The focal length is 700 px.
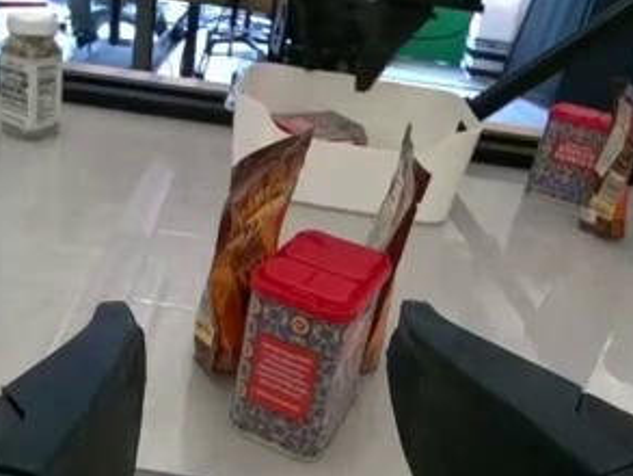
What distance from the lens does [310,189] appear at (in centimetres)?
54.6

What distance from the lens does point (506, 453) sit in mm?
76

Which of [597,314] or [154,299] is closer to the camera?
[154,299]

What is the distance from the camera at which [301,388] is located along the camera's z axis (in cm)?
32.1

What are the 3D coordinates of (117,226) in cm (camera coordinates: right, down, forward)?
(-14.5, -0.9, 49.6)

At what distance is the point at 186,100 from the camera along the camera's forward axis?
0.748m

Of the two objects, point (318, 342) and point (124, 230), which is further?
point (124, 230)

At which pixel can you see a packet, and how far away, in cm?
(258,247), 35.0 cm

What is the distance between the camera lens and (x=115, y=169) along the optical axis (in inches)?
22.96

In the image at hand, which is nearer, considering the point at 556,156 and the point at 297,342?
the point at 297,342

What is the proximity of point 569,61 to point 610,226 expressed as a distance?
24.8cm

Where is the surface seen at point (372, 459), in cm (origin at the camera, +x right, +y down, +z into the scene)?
(2.5, 10.5, 34.4)

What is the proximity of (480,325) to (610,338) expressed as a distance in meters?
0.091

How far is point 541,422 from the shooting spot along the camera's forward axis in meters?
0.072

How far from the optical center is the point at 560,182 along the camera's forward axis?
743mm

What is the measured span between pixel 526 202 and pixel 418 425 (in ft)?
2.120

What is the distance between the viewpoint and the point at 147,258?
1.527 feet

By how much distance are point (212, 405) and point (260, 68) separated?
0.909 feet
